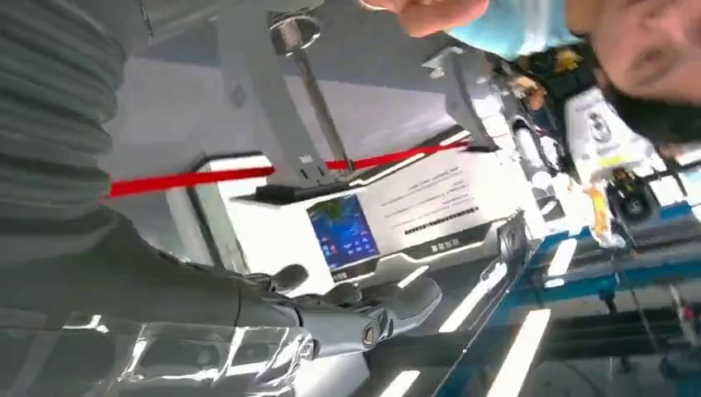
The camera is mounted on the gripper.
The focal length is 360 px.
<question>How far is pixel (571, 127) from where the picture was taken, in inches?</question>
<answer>The camera is 50.1 in from pixel (571, 127).</answer>
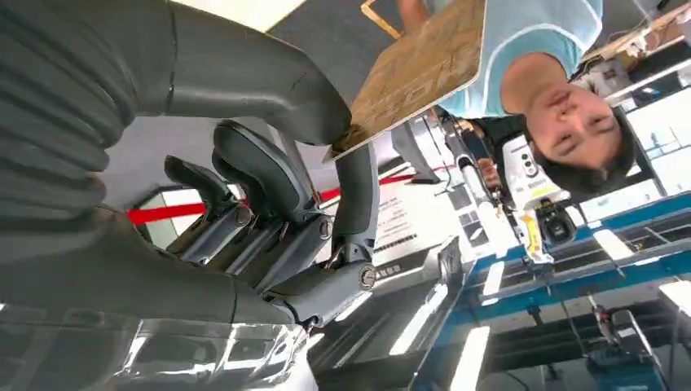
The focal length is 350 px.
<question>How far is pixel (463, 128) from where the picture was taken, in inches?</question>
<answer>The camera is 67.9 in from pixel (463, 128).</answer>
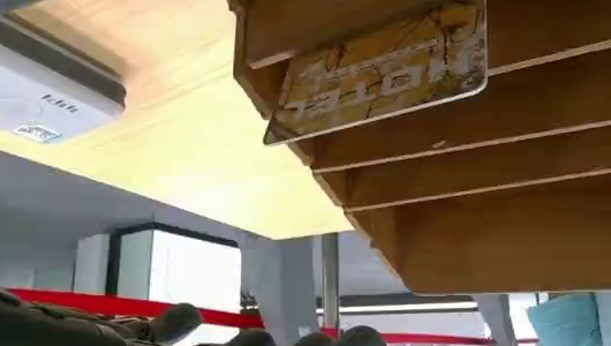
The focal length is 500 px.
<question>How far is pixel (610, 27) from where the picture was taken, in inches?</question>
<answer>The camera is 5.3 in from pixel (610, 27).</answer>
